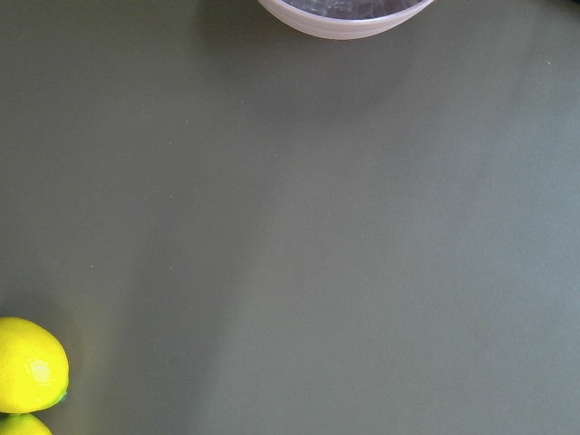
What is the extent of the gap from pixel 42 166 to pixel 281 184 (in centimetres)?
21.6

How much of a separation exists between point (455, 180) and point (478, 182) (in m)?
0.021

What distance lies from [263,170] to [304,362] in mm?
176

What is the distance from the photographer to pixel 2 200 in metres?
0.376

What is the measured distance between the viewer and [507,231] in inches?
15.02

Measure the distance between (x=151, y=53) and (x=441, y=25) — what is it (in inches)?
10.54

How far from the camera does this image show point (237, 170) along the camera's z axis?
1.246 ft

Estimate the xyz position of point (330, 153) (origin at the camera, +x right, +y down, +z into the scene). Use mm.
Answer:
(36, -57, 382)

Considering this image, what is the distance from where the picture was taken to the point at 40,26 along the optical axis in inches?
15.00

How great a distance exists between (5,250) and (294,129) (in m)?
0.281

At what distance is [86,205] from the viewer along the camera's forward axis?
37.7cm

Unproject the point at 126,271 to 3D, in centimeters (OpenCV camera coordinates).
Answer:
(-14.8, 5.0, 37.6)

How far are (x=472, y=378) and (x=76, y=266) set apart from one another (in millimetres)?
369

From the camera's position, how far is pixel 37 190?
37.6 cm

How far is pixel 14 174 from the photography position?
1.235 ft

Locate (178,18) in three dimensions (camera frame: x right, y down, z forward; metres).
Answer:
(-0.103, -0.181, 0.383)

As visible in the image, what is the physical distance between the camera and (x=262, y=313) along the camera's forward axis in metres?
0.376

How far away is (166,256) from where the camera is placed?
1.235 feet
